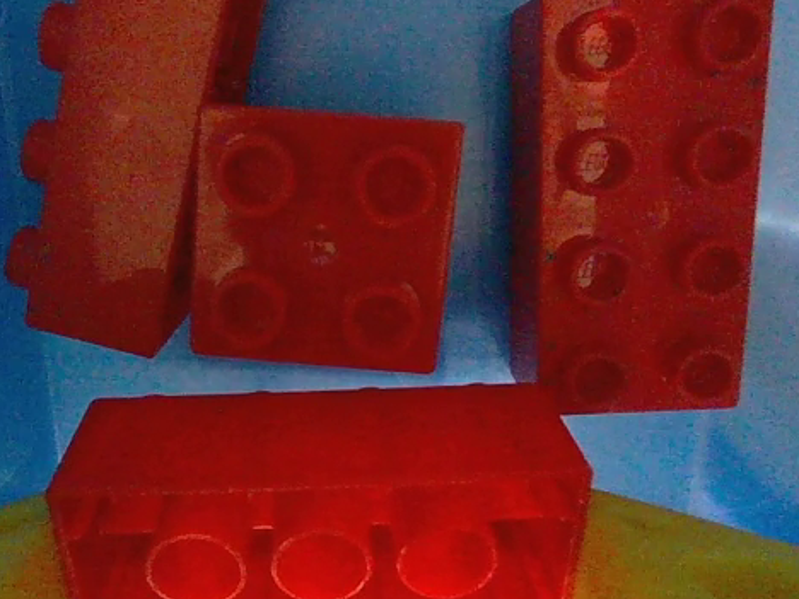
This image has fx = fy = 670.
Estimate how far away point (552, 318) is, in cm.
10.2
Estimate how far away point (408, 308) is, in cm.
8.0
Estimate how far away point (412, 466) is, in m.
0.079
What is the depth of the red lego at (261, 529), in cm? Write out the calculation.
Real size ≈ 6.3 cm
Edges: (56, 537), (583, 517)
Size in the image = √((583 - 56)² + (537 - 517)²) = 527 px
Depth = focal length · real size / size in the image = 670 · 6.3 / 527 = 8.0 cm
